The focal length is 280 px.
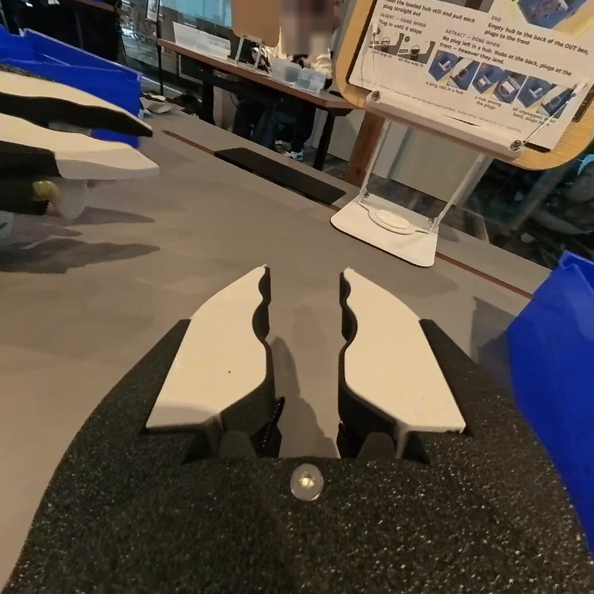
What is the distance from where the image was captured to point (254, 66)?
1752 millimetres

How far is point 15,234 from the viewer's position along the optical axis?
0.25m

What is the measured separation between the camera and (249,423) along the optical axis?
0.232ft

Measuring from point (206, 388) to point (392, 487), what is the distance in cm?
4.7

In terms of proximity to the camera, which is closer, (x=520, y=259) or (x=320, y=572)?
(x=320, y=572)

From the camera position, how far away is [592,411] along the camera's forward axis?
0.504 feet

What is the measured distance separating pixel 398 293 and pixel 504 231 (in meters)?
3.59

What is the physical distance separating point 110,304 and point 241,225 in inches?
7.20

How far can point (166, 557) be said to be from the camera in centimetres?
4.1

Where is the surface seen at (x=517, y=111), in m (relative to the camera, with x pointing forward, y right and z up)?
(0.333, 0.278, 0.234)

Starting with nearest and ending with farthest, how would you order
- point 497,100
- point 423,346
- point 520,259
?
point 423,346 < point 497,100 < point 520,259

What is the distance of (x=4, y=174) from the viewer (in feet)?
0.51

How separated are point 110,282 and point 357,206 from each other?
0.41 m

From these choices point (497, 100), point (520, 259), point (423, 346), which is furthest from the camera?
point (520, 259)

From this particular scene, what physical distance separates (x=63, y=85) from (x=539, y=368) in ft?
1.36

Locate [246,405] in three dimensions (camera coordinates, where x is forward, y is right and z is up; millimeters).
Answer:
(67, -12, -26)

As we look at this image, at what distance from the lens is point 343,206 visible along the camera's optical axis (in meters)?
0.49

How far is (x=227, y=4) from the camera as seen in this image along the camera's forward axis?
135.90 inches

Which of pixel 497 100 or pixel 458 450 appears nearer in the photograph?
pixel 458 450

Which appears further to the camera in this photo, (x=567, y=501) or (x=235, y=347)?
(x=235, y=347)

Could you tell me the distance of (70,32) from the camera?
7.998 ft

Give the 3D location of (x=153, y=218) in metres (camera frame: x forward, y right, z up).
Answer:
(0.318, -0.163, 0.089)

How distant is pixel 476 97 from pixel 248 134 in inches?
85.25
